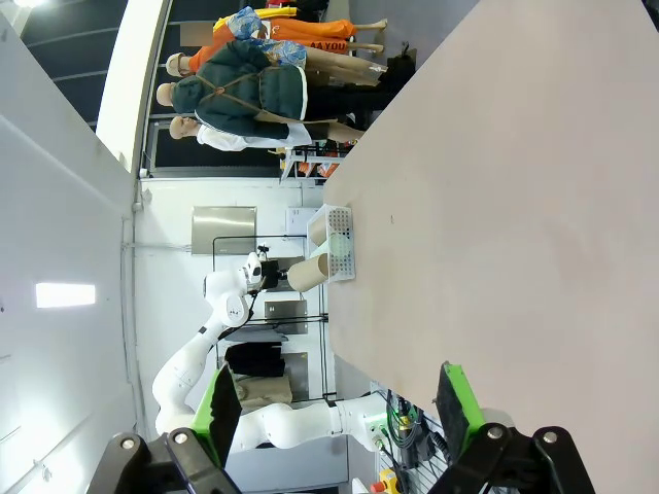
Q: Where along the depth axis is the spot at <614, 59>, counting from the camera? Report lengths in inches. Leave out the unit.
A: 8.8
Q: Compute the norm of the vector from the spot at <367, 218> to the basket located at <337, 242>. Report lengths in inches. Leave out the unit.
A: 4.0
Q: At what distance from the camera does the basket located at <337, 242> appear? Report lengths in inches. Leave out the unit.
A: 36.5
